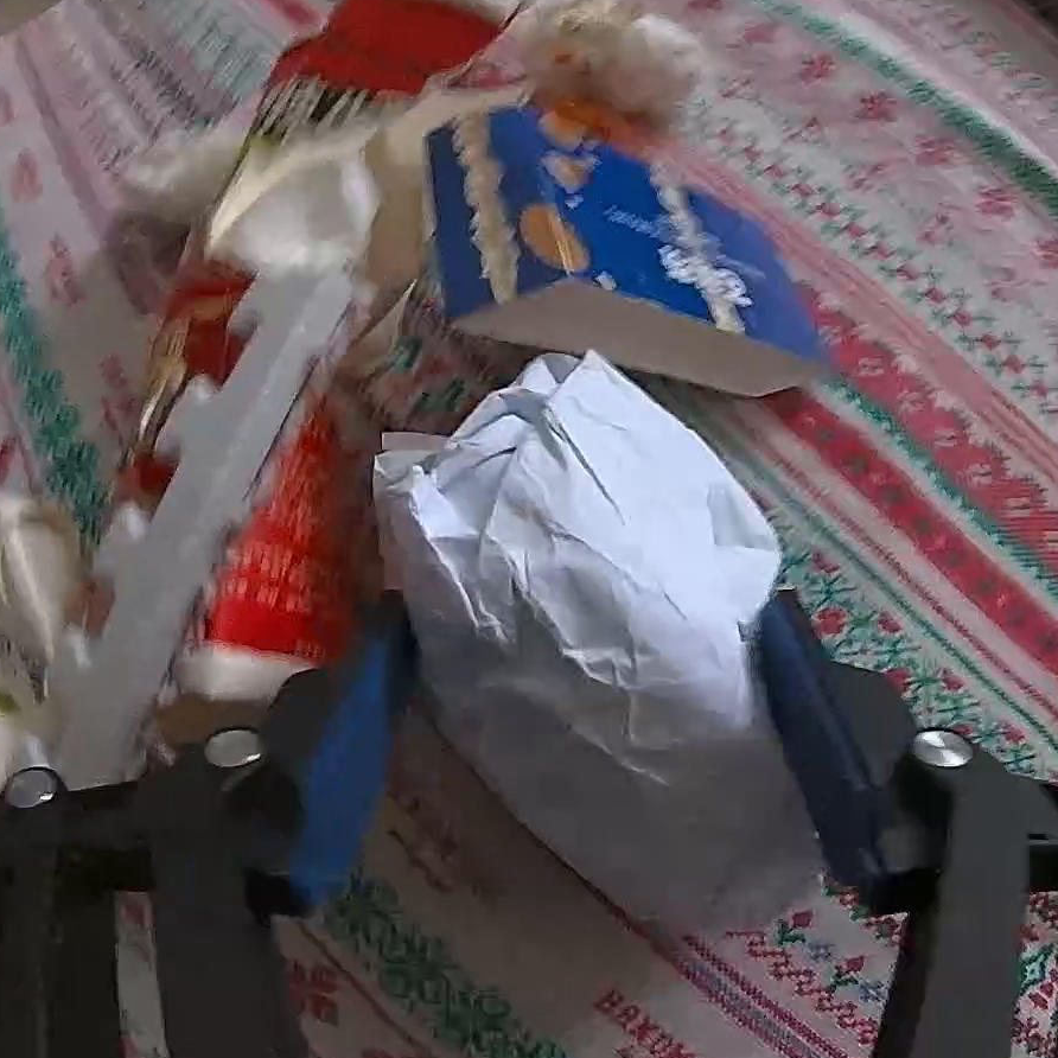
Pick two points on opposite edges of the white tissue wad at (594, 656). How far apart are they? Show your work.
True span ≈ 5.4 cm
Edges: (435, 707), (765, 603)
Apparent span = √((765 − 435)² + (707 − 603)²) = 346 px
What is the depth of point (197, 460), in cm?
11.8
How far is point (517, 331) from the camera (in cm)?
13.3
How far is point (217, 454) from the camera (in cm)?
11.7
